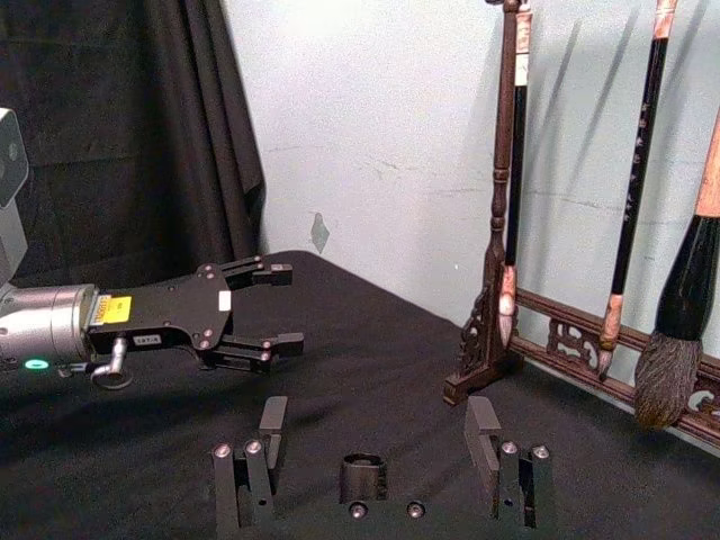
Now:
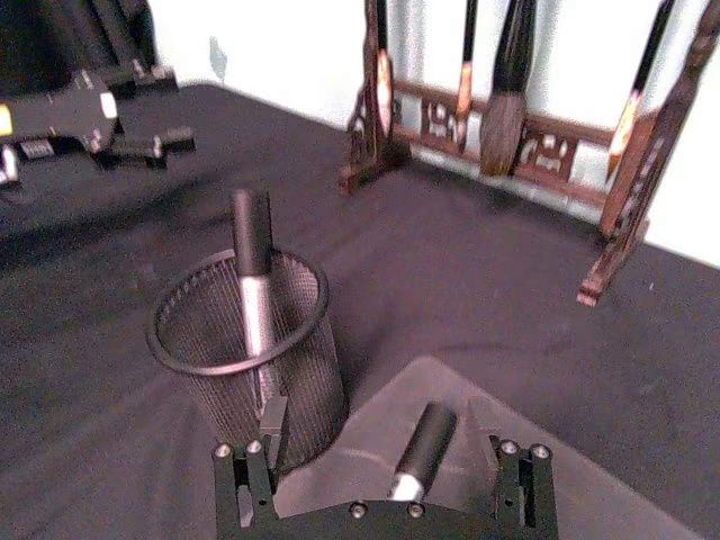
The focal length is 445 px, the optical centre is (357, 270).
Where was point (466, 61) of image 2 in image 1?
[616, 292]
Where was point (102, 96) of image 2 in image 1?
[221, 293]
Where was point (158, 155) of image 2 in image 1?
[264, 358]
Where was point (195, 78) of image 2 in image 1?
[294, 244]
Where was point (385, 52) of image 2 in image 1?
[512, 267]
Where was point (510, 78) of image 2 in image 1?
[682, 325]
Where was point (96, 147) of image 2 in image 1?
[204, 345]
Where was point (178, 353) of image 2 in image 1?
out of view
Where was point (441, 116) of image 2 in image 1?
[575, 337]
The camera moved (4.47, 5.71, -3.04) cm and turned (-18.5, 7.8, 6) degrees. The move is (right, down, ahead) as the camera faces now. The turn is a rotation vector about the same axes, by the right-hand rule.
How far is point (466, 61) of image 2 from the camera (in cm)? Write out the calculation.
Same point in image 1: (616, 292)
Lens distortion: small
Without the rotation = (616, 292) rotated by (18.5, -7.8, -6) degrees = (543, 125)
Parallax in x = 543 − 466 = 77 px
Pixels from centre = 543 − 357 = 186 px
Depth = (focal length × move right − pixels from centre × move ahead) / parallax = (445 × 4.47 − 186 × (-3.04)) / 77 = (1989.15 − (-565.44)) / 77 = 2554.59 / 77 = 33.2 cm
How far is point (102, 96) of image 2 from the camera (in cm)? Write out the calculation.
Same point in image 1: (221, 293)
Lens distortion: small
Without the rotation = (221, 293) rotated by (18.5, -7.8, -6) degrees = (141, 163)
Parallax in y = 163 − 96 = 67 px
Pixels from centre = 163 − 270 = -107 px
Depth = (focal length × move down − pixels from centre × move ahead) / parallax = (445 × 5.71 − (-107) × (-3.04)) / 67 = (2540.95 − 325.28) / 67 = 2215.67 / 67 = 33.1 cm
